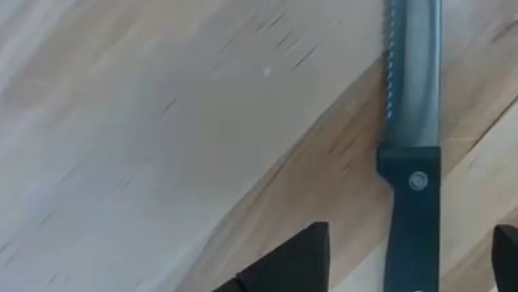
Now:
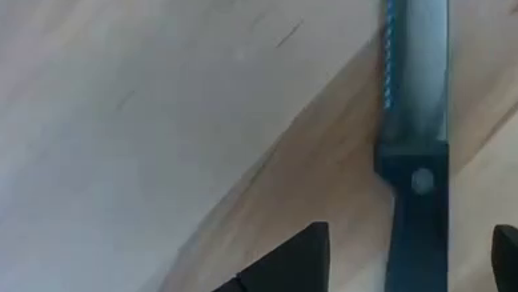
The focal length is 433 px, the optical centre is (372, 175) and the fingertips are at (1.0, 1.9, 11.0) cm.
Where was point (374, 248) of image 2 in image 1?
[375, 239]
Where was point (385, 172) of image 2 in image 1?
[386, 173]
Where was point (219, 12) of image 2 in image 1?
[244, 39]
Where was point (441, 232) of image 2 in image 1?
[434, 225]
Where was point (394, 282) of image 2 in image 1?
[392, 270]
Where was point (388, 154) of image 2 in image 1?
[388, 157]
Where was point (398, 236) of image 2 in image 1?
[396, 229]
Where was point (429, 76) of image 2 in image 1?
[423, 93]
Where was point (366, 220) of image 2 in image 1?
[369, 215]
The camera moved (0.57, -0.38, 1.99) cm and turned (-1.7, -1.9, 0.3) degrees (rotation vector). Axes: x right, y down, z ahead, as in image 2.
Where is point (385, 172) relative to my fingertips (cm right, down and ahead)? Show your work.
Same point in image 1: (386, 173)
Lens distortion: small
Without the rotation = (386, 173) rotated by (1.7, 1.9, -0.3) degrees = (400, 160)
Parallax in x = 400 - 385 = 15 px
Pixels from centre = 400 - 372 = 28 px
Depth = (focal length × move right - pixels from centre × move ahead) / parallax = (433 × 0.57 - 28 × 1.99) / 15 = (246.81 - 55.72) / 15 = 191.09 / 15 = 12.7 cm
Right of the camera = (x - centre x) × depth / focal length = (385 - 372) × 12.7 / 433 = 0.4 cm
Down from the camera = (y - centre y) × depth / focal length = (172 - 175) × 12.7 / 433 = -0.1 cm
Offset = (right, down, depth) - fingertips = (0.4, -0.1, 12.7) - (1.0, 1.9, 11.0) = (-0.6, -2.0, 1.7) cm
Between the fingers? no
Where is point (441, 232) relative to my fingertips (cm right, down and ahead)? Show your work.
Same point in image 1: (434, 225)
Lens distortion: small
Without the rotation = (434, 225) rotated by (1.7, 1.9, -0.3) degrees = (449, 212)
Parallax in y = 212 - 232 = -20 px
Pixels from centre = 212 - 175 = 37 px
Depth = (focal length × move down - pixels from centre × move ahead) / parallax = (433 × (-0.38) - 37 × 1.99) / (-20) = (-164.54 - 73.63) / (-20) = -238.17 / (-20) = 11.9 cm
Right of the camera = (x - centre x) × depth / focal length = (441 - 372) × 11.9 / 433 = 1.9 cm
Down from the camera = (y - centre y) × depth / focal length = (232 - 175) × 11.9 / 433 = 1.6 cm
Offset = (right, down, depth) - fingertips = (1.9, 1.6, 11.9) - (1.0, 1.9, 11.0) = (0.9, -0.3, 0.9) cm
Between the fingers? maybe
